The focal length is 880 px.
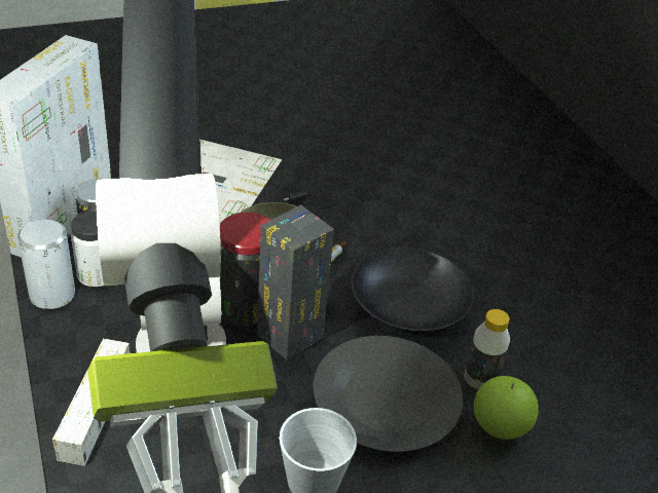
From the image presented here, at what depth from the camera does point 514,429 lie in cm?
111.4

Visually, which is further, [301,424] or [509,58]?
[509,58]

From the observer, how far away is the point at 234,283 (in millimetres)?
1214

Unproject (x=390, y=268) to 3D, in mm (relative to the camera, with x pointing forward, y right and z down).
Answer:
(1376, 95, 34)

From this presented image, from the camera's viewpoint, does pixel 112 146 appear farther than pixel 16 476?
No

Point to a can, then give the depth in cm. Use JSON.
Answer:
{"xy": [46, 263], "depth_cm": 120.9}

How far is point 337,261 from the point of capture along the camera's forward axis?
4.594 feet

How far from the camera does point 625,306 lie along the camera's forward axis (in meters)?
1.371

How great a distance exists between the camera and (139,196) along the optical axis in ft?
2.435

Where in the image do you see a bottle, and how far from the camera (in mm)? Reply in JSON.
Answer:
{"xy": [487, 349], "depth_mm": 1167}

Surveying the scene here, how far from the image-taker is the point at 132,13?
34.27 inches

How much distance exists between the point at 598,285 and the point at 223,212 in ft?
2.028

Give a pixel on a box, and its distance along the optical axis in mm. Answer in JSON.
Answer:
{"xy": [293, 280], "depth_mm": 1134}

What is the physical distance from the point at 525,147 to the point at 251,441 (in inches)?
44.55

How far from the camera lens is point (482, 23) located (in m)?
2.038

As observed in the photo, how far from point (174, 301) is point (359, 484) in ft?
1.515

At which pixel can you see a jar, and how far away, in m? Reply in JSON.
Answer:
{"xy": [241, 267], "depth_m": 1.192}

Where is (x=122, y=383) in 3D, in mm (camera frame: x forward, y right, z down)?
(693, -164, 109)

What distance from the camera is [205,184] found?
0.762 metres

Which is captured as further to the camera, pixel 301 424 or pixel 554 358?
pixel 554 358

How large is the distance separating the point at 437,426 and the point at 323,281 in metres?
0.241
